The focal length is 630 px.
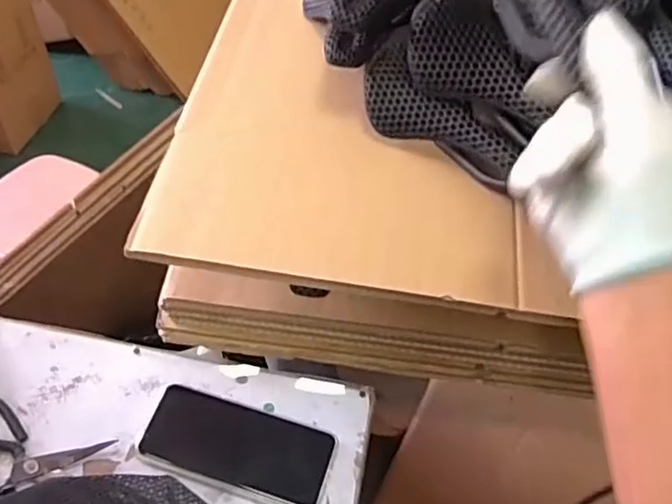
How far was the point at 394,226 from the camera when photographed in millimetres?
525

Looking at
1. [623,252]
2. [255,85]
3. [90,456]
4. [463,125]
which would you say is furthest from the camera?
[255,85]

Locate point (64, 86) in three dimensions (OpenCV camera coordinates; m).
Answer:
(-0.909, -0.549, 2.079)

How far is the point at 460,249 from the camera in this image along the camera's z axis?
51.5cm

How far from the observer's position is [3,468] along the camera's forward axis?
1.623ft

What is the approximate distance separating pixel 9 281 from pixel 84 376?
11.49 inches

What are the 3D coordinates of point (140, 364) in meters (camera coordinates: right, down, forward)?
(-0.186, 0.106, 0.571)

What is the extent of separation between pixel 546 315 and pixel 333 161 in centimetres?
21.6

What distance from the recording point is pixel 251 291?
0.540 m

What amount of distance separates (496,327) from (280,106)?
284 mm

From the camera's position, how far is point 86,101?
2157 millimetres

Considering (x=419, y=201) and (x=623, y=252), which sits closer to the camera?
(x=623, y=252)

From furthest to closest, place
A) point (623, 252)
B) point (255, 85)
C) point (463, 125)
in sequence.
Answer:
point (255, 85), point (463, 125), point (623, 252)

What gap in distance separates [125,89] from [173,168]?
181.2 centimetres

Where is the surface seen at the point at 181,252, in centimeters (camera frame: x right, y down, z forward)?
(-12.4, 0.1, 49.5)

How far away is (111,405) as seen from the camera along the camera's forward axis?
21.25 inches

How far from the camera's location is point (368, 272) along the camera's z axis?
49.6cm

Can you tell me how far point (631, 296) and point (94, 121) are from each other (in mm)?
2112

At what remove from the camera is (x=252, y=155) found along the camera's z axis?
0.573 m

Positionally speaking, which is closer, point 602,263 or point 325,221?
point 602,263

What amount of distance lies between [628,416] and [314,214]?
0.878 ft

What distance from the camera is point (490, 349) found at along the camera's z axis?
559 millimetres

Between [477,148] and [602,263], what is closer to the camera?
[602,263]
